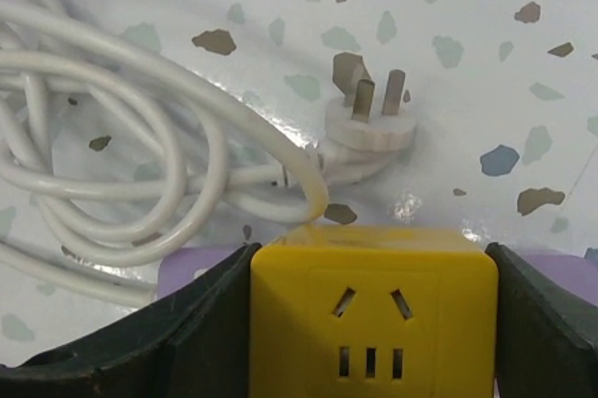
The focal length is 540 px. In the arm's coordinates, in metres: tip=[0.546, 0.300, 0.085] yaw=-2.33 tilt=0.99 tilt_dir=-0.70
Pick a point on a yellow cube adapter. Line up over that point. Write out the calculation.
Yellow cube adapter: at (372, 319)
Spot straight below the gripper: (373, 258)
Gap right in the picture ~ 0.002 m
Gap up in the picture ~ -0.013 m
Picture right, in the arm's axes = (cos(yaw), sin(yaw)) = (cos(-2.33), sin(-2.33)) = (-0.688, -0.725)
Picture up, in the arm's axes = (-sin(yaw), cos(yaw)) = (0.725, -0.688)
Move = gap right * picture right + gap up * picture up = 0.002 * (-0.688, -0.725) + (-0.013) * (0.725, -0.688) = (-0.011, 0.007) m
Target = tip + move = (0.546, 0.300) + (-0.011, 0.007) = (0.535, 0.307) m
Distance to move = sqrt((-0.011)**2 + 0.007**2) = 0.013 m
Lined up to begin with (within 0.02 m)? 0.013 < 0.02, so yes
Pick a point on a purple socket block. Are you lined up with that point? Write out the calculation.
Purple socket block: at (186, 264)
Spot straight below the gripper: (373, 258)
Gap right in the picture ~ -0.072 m
Gap up in the picture ~ -0.002 m
Picture right, in the arm's axes = (cos(yaw), sin(yaw)) = (cos(-2.33), sin(-2.33)) = (-0.688, -0.725)
Picture up, in the arm's axes = (-sin(yaw), cos(yaw)) = (0.725, -0.688)
Move = gap right * picture right + gap up * picture up = -0.072 * (-0.688, -0.725) + (-0.002) * (0.725, -0.688) = (0.048, 0.054) m
Target = tip + move = (0.546, 0.300) + (0.048, 0.054) = (0.594, 0.354) m
Distance to move = sqrt(0.048**2 + 0.054**2) = 0.072 m
Lined up (within 0.02 m)? 0.072 >= 0.02, so no
